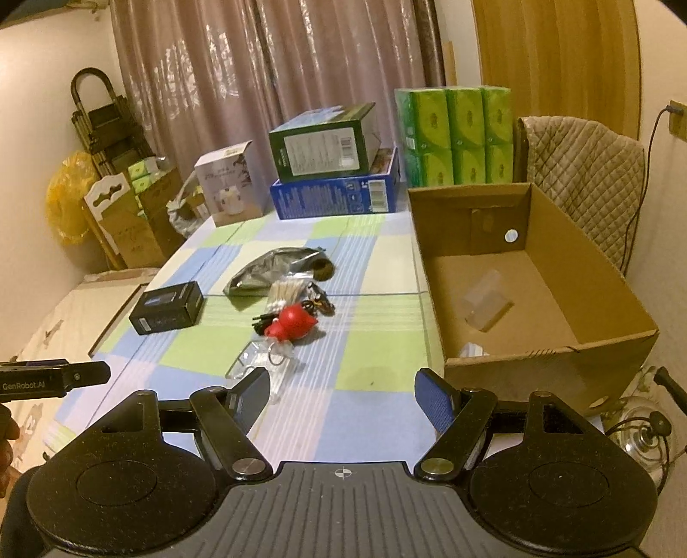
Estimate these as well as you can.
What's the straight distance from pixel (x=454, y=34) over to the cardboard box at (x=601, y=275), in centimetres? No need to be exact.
90 cm
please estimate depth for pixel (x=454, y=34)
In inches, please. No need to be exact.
27 in.
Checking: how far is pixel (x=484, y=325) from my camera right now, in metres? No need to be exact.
The depth is 0.39 m.
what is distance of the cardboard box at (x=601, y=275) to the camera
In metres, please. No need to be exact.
Somewhere near 0.27 m.
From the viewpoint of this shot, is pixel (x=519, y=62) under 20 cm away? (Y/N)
N
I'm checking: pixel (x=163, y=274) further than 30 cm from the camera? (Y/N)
Y
